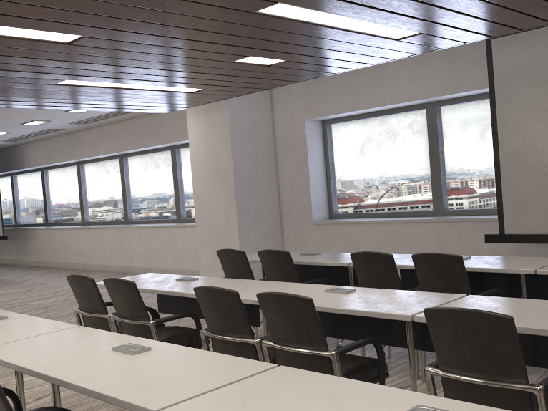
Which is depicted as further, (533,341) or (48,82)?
(48,82)

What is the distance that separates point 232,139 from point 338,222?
182 cm

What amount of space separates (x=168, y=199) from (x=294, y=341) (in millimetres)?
8946

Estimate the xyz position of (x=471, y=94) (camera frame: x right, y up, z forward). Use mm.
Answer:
(2298, 1293, 7425)

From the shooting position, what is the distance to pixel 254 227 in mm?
8912

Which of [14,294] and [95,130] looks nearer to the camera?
[14,294]

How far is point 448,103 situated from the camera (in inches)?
305

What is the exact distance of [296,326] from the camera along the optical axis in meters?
3.17

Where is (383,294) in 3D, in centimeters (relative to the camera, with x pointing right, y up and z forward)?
(64, -52, 372)

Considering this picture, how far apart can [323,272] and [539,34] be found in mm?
3013

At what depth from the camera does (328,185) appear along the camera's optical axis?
913cm

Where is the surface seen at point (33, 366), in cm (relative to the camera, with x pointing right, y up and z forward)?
(-102, -69, 268)

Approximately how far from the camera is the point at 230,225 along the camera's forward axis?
8.79 metres

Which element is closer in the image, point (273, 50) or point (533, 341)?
point (533, 341)

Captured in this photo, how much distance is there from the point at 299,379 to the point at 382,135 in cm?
658

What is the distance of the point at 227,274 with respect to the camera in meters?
5.82

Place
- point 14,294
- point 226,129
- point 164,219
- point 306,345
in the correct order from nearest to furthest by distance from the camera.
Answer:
point 306,345, point 226,129, point 14,294, point 164,219

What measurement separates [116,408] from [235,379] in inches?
97.5

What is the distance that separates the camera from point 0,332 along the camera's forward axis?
11.4 feet

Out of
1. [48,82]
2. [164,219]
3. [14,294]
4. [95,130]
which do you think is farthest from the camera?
[95,130]

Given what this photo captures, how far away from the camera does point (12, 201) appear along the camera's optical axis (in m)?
16.6

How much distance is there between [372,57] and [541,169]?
2.06 meters

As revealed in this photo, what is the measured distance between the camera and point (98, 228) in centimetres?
1288
